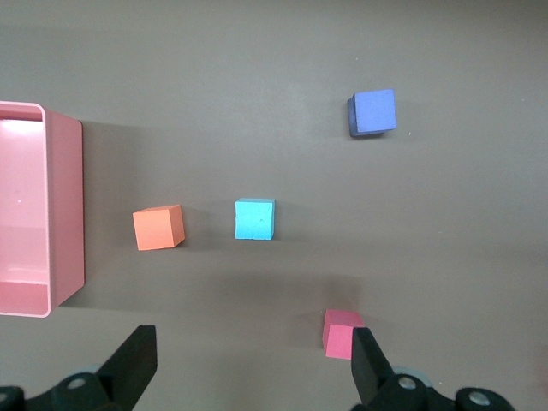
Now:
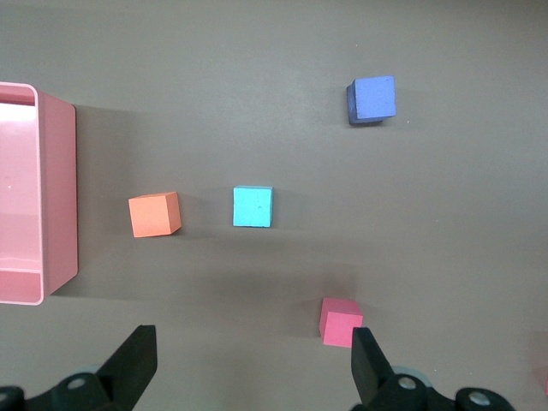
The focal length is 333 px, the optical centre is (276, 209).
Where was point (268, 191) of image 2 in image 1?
[269, 204]
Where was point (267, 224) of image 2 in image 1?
[269, 237]
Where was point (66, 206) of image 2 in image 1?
[72, 220]
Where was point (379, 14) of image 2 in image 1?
[379, 28]
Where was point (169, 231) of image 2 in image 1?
[172, 244]
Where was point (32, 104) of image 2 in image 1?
[40, 120]
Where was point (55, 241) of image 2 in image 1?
[61, 255]
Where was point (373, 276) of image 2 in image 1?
[376, 288]
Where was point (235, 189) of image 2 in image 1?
[237, 202]
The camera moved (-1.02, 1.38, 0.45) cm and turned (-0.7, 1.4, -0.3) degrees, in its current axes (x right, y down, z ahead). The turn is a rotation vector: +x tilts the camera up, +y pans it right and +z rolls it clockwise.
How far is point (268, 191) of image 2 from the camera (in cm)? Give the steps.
Match in image 1: (269, 204)
Lens distortion: small
Corrected for the turn = (269, 204) rotated by (0.7, -1.4, 0.3) degrees = (261, 200)
Shift in y = 200 − 191 = 9 px, too small to triangulate
Depth ≈ 51.4 cm
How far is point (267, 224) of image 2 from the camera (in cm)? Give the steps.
Match in image 1: (269, 237)
Lens distortion: small
Corrected for the turn = (269, 237) rotated by (0.7, -1.4, 0.3) degrees = (261, 233)
Shift in y = 233 − 224 = 9 px, too small to triangulate
Depth ≈ 52.0 cm
